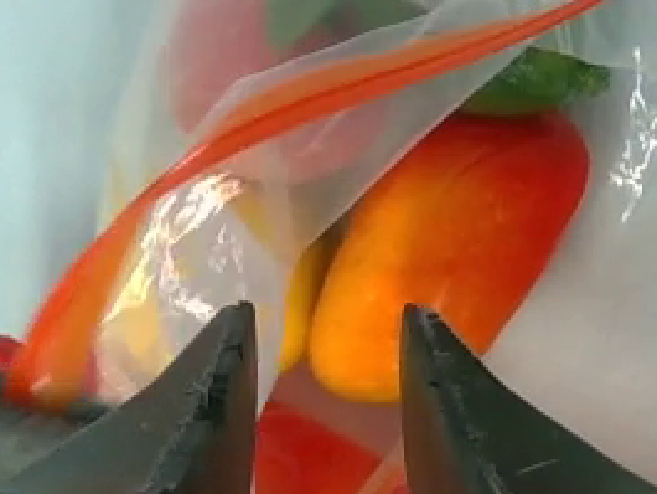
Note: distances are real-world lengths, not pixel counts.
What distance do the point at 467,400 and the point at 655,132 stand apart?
197mm

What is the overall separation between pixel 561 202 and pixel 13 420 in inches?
6.88

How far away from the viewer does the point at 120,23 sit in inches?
14.91

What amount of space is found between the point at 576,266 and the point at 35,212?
25.0cm

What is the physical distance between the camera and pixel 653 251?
28.6 cm

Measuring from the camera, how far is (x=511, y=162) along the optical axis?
0.906 feet

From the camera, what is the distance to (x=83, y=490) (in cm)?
7.9

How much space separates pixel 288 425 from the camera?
1.113 feet

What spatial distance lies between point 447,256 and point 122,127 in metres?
0.167

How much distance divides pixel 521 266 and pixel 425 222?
0.032 metres

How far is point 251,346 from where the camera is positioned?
0.428 feet

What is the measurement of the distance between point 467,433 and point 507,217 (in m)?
0.189

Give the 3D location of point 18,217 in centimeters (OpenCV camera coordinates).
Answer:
(-14.2, -1.4, 44.5)

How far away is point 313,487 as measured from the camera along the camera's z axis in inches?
12.17

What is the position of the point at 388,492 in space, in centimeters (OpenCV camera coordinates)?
(1.9, 7.7, 30.9)

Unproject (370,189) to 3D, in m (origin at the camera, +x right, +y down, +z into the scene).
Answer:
(0.013, -0.017, 0.288)

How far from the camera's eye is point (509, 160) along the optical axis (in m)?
0.276

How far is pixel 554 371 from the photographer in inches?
12.36
